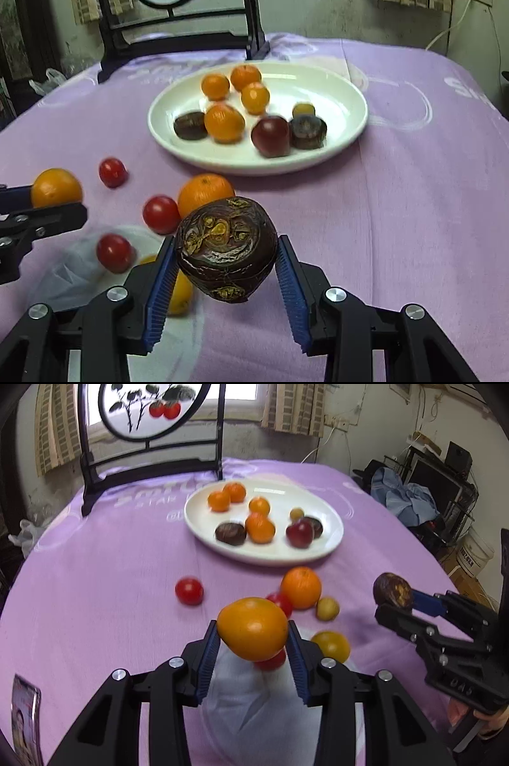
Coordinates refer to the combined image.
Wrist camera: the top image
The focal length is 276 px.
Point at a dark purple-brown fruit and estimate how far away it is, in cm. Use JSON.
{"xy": [226, 248], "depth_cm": 10.3}
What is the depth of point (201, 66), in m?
0.496
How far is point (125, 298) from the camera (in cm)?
7.3
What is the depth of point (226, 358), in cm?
13.9
